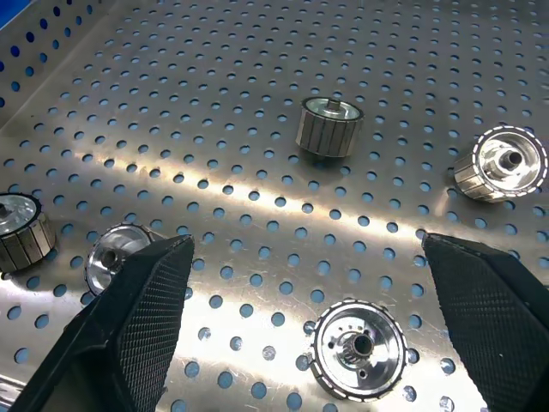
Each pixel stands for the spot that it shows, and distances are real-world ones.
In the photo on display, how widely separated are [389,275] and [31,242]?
0.193m

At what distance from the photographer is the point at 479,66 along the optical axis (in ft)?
0.950

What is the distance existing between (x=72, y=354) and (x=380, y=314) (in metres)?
0.133

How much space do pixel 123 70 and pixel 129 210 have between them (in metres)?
0.141

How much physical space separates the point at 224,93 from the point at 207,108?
0.020 meters

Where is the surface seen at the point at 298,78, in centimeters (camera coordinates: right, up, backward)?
(2.5, 10.3, -27.6)

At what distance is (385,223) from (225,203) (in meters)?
0.100

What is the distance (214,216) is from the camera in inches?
8.23

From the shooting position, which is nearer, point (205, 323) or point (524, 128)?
point (205, 323)

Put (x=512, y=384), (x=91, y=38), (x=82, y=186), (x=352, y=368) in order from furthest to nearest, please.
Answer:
(x=91, y=38), (x=82, y=186), (x=352, y=368), (x=512, y=384)

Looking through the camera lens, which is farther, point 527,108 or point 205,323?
point 527,108

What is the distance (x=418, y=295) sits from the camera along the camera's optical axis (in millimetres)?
185

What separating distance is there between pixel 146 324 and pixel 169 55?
0.279 metres

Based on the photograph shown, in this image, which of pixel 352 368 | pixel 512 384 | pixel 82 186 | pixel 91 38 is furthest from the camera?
pixel 91 38

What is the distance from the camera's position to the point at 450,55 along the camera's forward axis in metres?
0.296

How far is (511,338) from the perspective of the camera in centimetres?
6.6

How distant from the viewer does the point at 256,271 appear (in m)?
0.191

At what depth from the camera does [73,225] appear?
0.672 ft

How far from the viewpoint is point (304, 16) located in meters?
0.325

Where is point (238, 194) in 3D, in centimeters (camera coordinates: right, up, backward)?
(-1.9, 0.7, -21.7)

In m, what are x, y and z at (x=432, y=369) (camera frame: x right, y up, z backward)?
(0.082, -0.082, -0.166)

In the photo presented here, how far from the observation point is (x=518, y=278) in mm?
70
